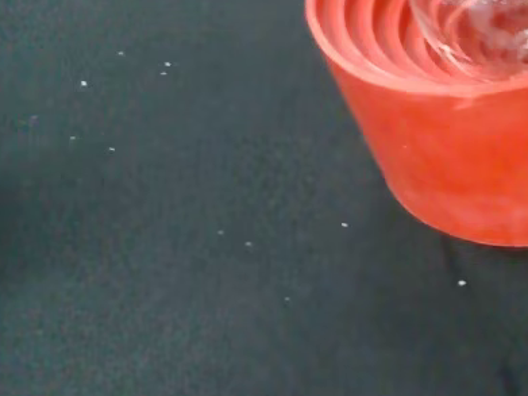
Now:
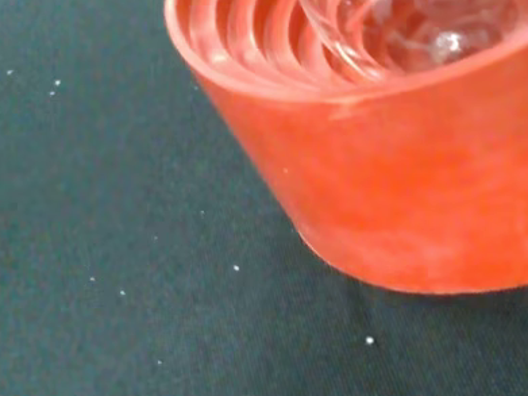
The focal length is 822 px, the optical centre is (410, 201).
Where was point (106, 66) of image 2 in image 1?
[210, 50]
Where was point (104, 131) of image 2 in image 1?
[216, 107]
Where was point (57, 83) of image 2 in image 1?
[167, 64]
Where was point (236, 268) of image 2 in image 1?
[345, 224]
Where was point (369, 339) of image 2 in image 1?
[461, 282]
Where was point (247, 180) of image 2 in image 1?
[347, 152]
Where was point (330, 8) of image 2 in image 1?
[433, 12]
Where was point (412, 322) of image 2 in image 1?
[496, 269]
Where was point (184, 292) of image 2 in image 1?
[301, 243]
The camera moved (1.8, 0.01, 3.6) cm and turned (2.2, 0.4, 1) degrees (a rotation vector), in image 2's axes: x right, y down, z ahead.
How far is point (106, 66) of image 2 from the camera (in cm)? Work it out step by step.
Match in image 1: (210, 50)
Lens distortion: small
Without the rotation = (210, 50) rotated by (-2.2, -0.4, -1) degrees = (203, 86)
Parallax in x = 203 - 106 = 97 px
Pixels from centre = 203 - 410 = -207 px
Depth = (focal length × move right - pixels from centre × move ahead) / parallax = (822 × 1.8 - (-207) × 3.6) / 97 = (1479.6 - (-745.2)) / 97 = 2224.8 / 97 = 22.9 cm
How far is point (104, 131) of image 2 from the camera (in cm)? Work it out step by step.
Match in image 1: (216, 107)
Lens distortion: small
Without the rotation = (216, 107) rotated by (-2.2, -0.4, -1) degrees = (209, 142)
Parallax in x = 209 - 104 = 105 px
Pixels from centre = 209 - 410 = -201 px
Depth = (focal length × move right - pixels from centre × move ahead) / parallax = (822 × 1.8 - (-201) × 3.6) / 105 = (1479.6 - (-723.6)) / 105 = 2203.2 / 105 = 21.0 cm
